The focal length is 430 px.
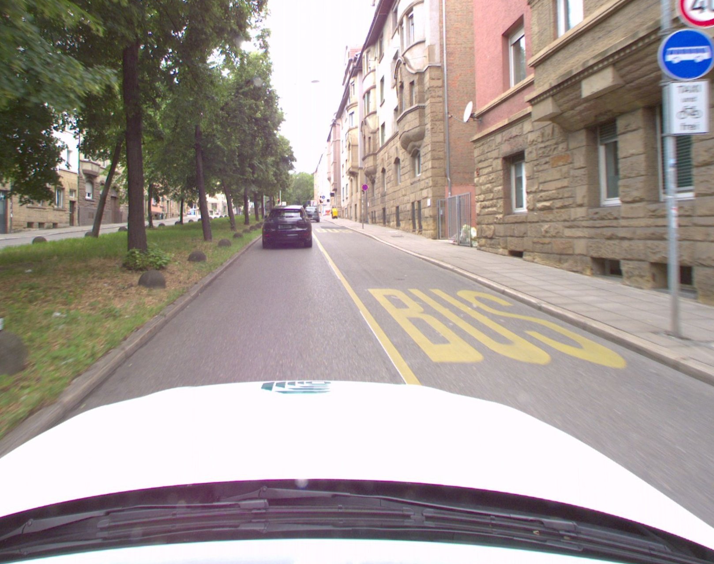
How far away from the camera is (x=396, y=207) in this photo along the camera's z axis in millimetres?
27291

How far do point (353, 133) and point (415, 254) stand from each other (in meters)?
31.1

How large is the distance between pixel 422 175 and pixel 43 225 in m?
27.1

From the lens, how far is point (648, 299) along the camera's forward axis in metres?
7.79

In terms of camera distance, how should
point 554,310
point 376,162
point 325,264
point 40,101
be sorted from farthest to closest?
1. point 376,162
2. point 325,264
3. point 554,310
4. point 40,101

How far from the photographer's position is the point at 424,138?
67.9ft

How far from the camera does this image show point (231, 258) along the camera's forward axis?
12.5m

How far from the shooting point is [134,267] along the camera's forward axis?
8499 mm

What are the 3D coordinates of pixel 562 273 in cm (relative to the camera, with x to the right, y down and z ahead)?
(436, -26, 1023)

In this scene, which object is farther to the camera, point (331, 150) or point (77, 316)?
point (331, 150)

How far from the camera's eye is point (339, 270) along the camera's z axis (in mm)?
10909

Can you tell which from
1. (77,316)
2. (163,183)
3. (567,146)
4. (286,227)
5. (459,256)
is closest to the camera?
(77,316)

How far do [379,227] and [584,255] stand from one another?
18208 millimetres

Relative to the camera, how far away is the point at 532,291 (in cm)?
843

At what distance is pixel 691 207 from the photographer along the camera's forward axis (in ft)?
25.3

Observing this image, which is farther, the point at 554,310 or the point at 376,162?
the point at 376,162

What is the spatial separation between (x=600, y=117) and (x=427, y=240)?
32.9 ft

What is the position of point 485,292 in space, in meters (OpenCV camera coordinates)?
(2.34, 0.14, 8.70)

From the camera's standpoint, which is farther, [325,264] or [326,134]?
[326,134]

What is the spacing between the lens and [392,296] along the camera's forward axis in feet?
26.3

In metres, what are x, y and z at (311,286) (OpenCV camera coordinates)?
(-0.98, 0.07, 8.81)

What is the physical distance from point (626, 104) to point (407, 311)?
5.95 metres

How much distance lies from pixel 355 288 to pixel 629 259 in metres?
5.26
